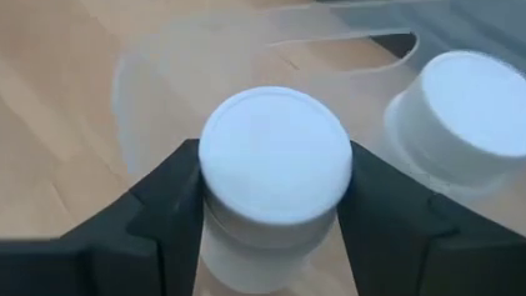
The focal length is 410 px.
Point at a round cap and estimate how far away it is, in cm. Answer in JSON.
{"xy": [275, 149], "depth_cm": 9.2}
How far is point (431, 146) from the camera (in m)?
0.107
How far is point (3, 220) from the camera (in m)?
0.153
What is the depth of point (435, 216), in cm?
6.4
